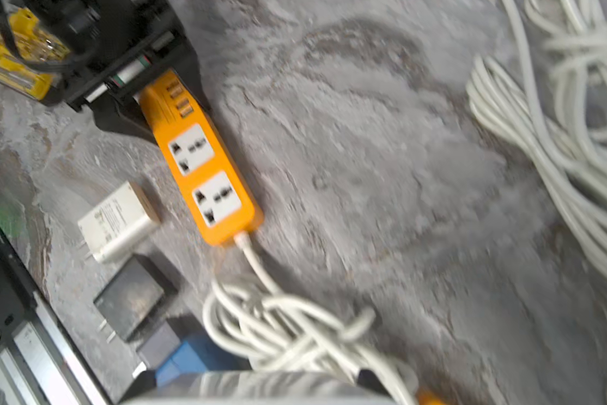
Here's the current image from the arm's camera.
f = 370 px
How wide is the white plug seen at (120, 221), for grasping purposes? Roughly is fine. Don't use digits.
six centimetres
